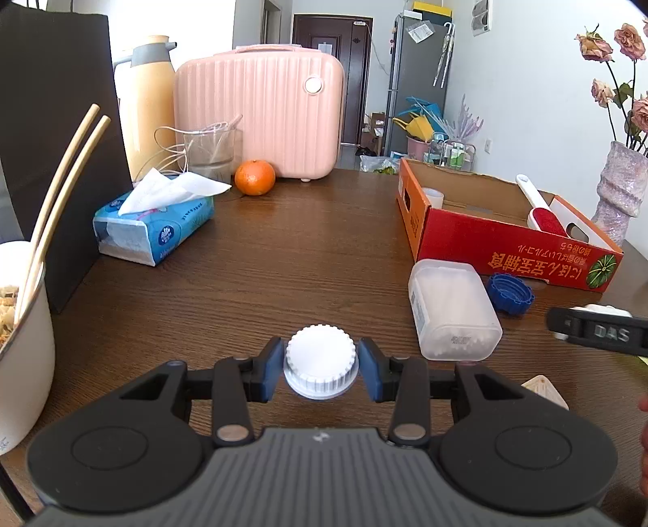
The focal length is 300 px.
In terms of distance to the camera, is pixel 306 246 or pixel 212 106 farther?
pixel 212 106

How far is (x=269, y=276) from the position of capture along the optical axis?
0.297 meters

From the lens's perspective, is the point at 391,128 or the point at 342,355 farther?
the point at 391,128

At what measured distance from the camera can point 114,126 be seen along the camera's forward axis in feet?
1.039

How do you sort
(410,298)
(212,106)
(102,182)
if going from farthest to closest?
(212,106) → (102,182) → (410,298)

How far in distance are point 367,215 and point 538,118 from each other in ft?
4.385

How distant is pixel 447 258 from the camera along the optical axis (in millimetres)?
317

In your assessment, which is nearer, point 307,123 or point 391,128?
point 307,123

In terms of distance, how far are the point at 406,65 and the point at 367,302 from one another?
303.3cm

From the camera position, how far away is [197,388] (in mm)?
91

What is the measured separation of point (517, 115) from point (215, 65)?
1590 mm

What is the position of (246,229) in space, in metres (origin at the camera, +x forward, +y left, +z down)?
(0.375, 0.096, -0.052)

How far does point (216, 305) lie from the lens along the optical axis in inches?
10.08

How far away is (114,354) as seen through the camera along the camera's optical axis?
0.195 m

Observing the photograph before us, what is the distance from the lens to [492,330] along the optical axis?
0.664ft

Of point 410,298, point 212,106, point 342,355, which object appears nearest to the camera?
point 342,355

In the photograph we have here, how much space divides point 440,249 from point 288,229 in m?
0.187

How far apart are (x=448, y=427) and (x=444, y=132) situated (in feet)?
8.327

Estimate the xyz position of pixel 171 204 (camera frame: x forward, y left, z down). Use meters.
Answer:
(0.320, 0.178, -0.077)

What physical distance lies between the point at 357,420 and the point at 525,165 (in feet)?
5.200

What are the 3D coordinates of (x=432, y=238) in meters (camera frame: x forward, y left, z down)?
(0.303, -0.116, -0.034)

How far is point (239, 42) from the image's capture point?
7.113 ft

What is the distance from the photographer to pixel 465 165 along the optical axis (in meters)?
1.890
